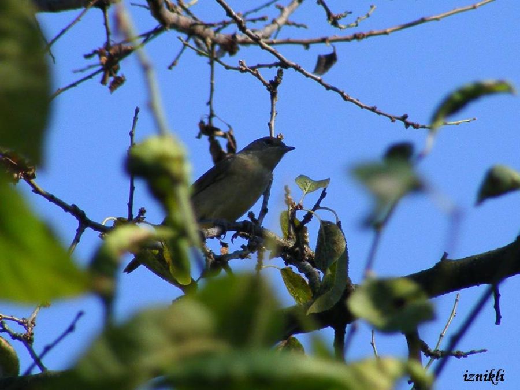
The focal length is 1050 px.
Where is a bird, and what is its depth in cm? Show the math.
Pixel: (234, 183)
Edges: (126, 272), (282, 141)
Size in the image = √((282 − 126)² + (272 − 141)²) = 204 px
Real size ≈ 12.8 cm
Depth = focal length × real size ÷ size in the image = 1050 × 12.8 ÷ 204 = 65.9 cm
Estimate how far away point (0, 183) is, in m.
0.262
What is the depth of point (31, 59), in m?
0.265
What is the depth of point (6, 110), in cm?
26.4
